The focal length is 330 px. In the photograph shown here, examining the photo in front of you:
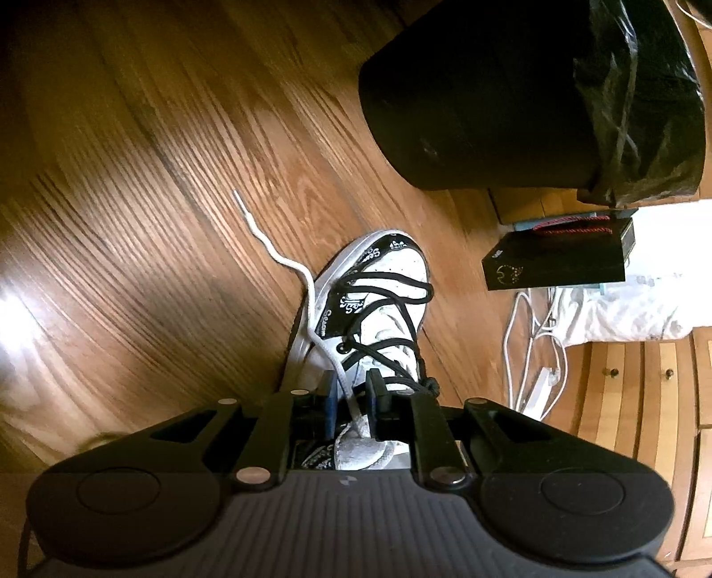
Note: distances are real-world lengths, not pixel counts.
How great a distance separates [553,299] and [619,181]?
0.740 m

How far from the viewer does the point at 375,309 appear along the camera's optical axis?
0.699 feet

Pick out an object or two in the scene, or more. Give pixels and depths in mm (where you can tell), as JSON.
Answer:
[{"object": "black lace", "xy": [405, 314]}, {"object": "white lace", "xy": [284, 263]}, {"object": "black box", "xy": [556, 263], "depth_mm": 407}, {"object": "plastic liner", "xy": [638, 111]}]

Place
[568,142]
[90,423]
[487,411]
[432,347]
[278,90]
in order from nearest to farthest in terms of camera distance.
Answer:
1. [487,411]
2. [90,423]
3. [568,142]
4. [278,90]
5. [432,347]

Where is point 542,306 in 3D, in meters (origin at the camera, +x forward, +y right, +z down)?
(0.764, 0.495, 0.019)

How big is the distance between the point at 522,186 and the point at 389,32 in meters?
0.294

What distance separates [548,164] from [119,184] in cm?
32.6

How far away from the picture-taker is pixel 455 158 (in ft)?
0.948

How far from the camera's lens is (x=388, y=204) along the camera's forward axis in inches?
13.08

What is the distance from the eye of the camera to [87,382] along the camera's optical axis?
0.455 ft

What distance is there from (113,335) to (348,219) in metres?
0.211

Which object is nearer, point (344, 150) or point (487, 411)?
point (487, 411)

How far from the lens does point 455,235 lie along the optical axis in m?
0.432

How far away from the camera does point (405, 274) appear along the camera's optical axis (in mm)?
245

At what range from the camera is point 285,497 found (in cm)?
5.4

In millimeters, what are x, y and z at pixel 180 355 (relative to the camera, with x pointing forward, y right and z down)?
(183, -105, 34)

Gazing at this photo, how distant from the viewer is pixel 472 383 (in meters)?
0.458

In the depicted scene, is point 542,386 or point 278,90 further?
point 542,386
